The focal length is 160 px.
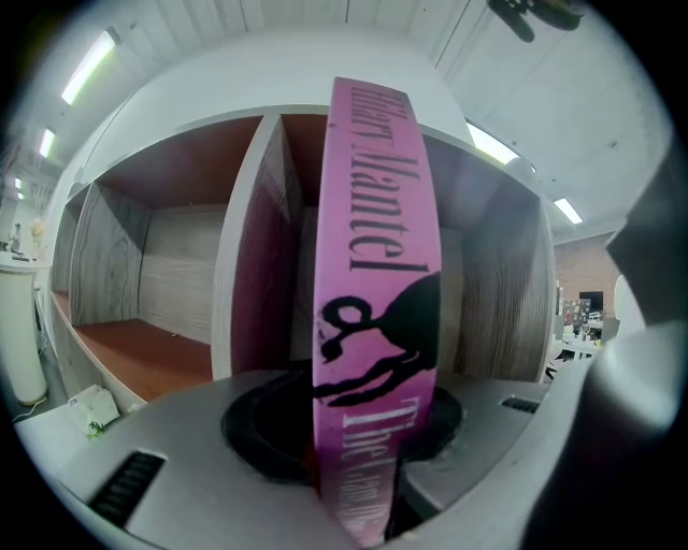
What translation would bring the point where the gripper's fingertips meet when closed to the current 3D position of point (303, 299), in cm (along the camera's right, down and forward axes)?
(-6.0, -2.2, 8.9)

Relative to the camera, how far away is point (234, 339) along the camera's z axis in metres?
0.066

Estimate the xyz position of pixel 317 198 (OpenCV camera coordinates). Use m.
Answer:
(-0.034, -0.094, 0.187)

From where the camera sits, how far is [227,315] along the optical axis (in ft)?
0.205

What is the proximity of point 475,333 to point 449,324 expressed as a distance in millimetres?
40

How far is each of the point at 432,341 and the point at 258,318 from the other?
9.7cm

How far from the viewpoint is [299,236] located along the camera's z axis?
196 millimetres

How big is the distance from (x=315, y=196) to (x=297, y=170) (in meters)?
0.050

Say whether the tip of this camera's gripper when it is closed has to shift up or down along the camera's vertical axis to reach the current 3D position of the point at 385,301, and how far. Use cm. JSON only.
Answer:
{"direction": "up", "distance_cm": 4.5}

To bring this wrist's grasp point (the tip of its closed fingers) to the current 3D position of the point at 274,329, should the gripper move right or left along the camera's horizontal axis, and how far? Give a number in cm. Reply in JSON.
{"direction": "left", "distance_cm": 6.8}

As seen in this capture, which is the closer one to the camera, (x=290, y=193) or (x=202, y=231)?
(x=290, y=193)

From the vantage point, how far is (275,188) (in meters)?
0.098

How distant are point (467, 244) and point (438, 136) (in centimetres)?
18.6

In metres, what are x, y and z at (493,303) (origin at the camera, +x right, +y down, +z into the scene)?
(0.189, 0.037, 0.162)

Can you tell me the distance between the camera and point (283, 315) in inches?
6.07

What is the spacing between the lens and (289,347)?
18.5cm

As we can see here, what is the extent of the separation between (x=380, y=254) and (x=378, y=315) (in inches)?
0.73

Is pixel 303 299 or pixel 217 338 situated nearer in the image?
pixel 217 338

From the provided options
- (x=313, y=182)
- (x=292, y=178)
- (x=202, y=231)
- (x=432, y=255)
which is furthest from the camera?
(x=202, y=231)

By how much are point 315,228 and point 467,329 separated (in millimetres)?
263

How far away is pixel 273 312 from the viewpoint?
0.408 feet

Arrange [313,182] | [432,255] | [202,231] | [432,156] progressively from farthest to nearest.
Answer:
1. [202,231]
2. [313,182]
3. [432,156]
4. [432,255]

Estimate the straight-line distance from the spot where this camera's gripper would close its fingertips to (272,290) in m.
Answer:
0.077

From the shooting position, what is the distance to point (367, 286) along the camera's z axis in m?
0.048

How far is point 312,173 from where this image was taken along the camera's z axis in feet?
0.456

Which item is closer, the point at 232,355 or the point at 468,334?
the point at 232,355

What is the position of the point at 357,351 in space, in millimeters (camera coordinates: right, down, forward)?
(4, 23, 46)
